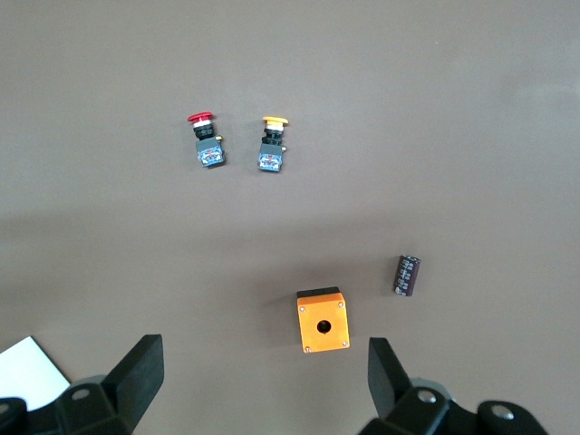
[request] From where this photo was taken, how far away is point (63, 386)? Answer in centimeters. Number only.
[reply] 58.6
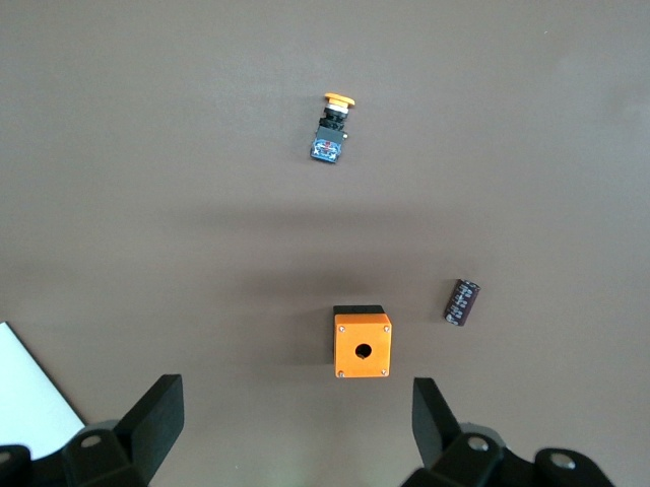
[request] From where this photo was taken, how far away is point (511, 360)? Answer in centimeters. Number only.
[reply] 60.4
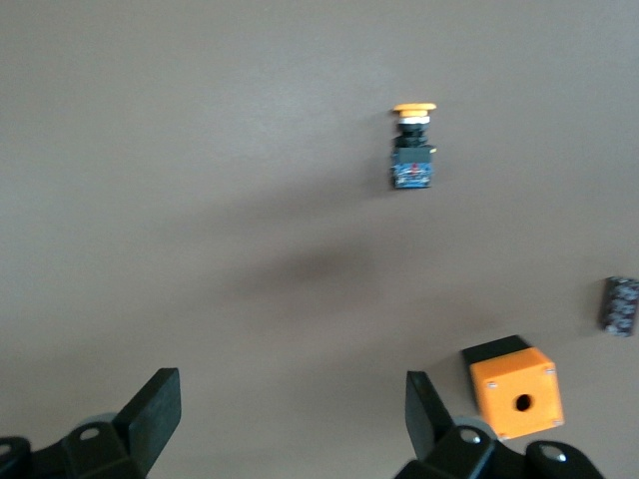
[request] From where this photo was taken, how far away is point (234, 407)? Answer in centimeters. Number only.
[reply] 45.7
